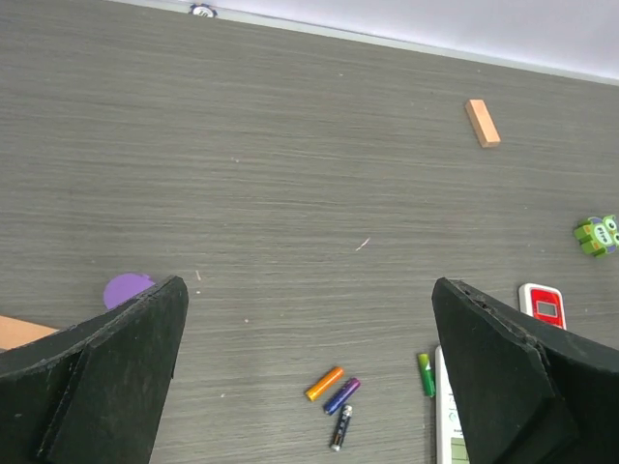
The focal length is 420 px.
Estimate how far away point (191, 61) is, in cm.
53.0
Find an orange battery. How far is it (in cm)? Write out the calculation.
Position in the image: (335, 374)
Edges: (308, 397), (342, 368)
Size in the image = √((342 - 308)² + (397 - 368)²) = 45 px
Real size ≈ 4.2 cm
Distance = focal length · real size / size in the image = 420 · 4.2 / 45 = 39.2 cm
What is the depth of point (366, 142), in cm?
55.2
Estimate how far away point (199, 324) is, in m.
0.408
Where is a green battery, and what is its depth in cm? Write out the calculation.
Position in the image: (426, 371)
Edges: (423, 354), (431, 397)
Size in the image = √((431 - 423)² + (397 - 354)²) = 44 px
Real size ≈ 4.3 cm
Distance = focal length · real size / size in the image = 420 · 4.3 / 44 = 41.0 cm
